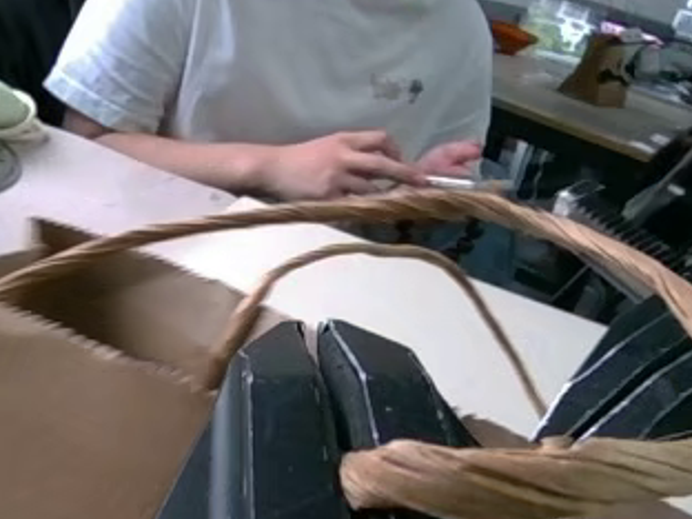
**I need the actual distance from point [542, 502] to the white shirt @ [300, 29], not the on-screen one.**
874mm

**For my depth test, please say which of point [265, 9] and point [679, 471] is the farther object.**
point [265, 9]

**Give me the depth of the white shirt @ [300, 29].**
900mm

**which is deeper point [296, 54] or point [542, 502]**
point [296, 54]

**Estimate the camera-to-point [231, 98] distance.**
901mm

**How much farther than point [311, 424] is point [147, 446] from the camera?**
28mm

